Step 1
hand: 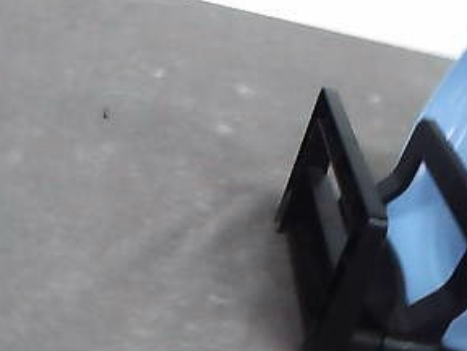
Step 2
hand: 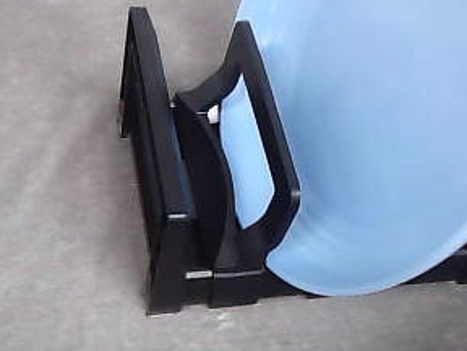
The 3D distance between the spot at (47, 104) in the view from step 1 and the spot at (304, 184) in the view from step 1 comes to 18 cm.
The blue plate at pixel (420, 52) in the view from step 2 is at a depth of 32 cm.
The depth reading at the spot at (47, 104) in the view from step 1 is 46 cm.
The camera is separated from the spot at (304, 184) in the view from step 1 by 38 cm.
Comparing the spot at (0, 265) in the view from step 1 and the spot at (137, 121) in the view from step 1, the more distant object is the spot at (137, 121) in the view from step 1.
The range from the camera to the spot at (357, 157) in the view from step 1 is 31 cm.
